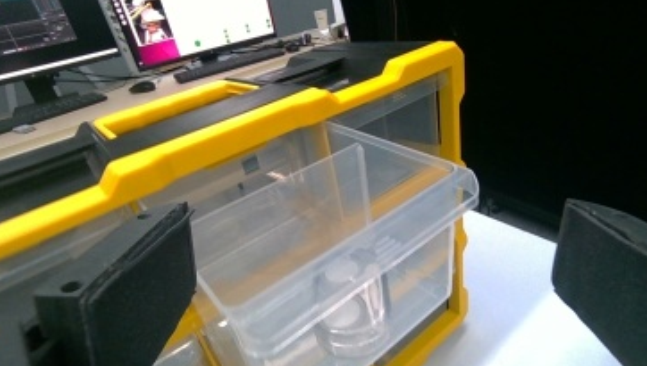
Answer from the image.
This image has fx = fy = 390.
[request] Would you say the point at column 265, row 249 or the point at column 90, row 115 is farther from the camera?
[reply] point at column 90, row 115
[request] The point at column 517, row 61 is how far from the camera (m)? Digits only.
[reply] 1.18
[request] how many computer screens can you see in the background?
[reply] two
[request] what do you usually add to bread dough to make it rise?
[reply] yeast
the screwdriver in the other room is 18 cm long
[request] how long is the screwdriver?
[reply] the screwdriver is 18 cm long.
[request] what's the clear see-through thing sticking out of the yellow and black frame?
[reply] a plastic drawer
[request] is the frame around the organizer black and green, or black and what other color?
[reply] yellow
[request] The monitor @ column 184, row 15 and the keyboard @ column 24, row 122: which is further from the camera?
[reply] monitor
